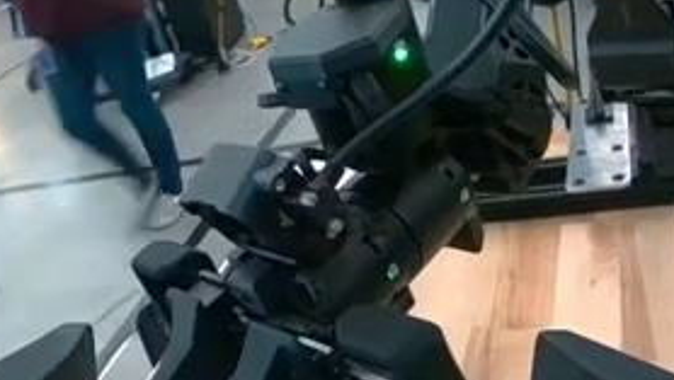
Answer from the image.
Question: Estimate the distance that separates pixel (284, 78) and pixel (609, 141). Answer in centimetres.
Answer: about 44.9 centimeters

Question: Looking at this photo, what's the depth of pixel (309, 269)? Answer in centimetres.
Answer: about 33.2 centimeters

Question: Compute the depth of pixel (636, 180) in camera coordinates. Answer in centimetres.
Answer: about 66.4 centimeters

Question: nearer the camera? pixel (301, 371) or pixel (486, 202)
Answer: pixel (301, 371)

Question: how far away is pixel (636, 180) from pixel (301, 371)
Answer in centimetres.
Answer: about 44.5 centimeters

